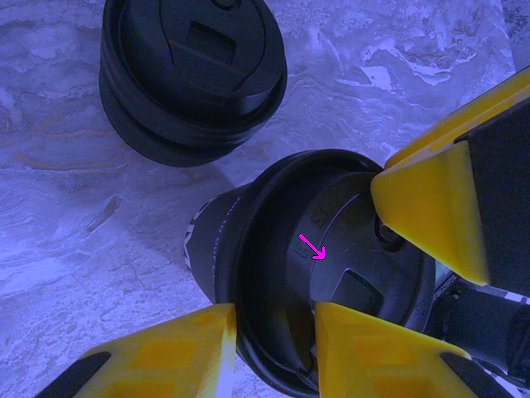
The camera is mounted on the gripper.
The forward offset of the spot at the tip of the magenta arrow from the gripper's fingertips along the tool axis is 1.0 cm.
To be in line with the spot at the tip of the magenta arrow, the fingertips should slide 1.4 cm to the right.
